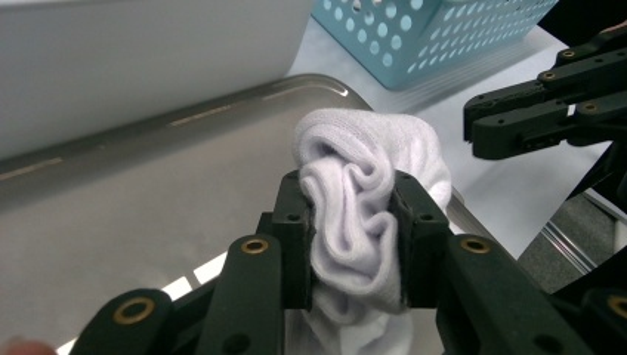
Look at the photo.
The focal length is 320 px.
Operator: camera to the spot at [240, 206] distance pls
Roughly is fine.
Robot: 17 centimetres.
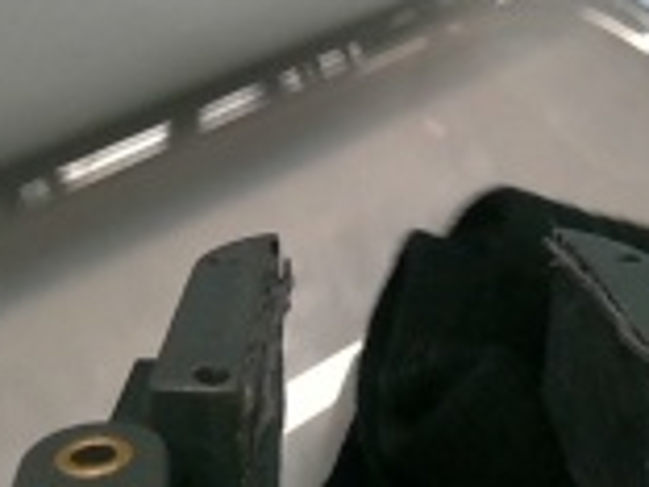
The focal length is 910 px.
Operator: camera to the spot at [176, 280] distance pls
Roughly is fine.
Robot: 15 centimetres.
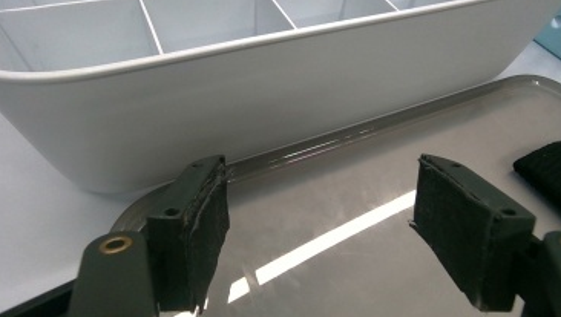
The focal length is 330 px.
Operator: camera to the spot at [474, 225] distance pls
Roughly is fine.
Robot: 7 centimetres.
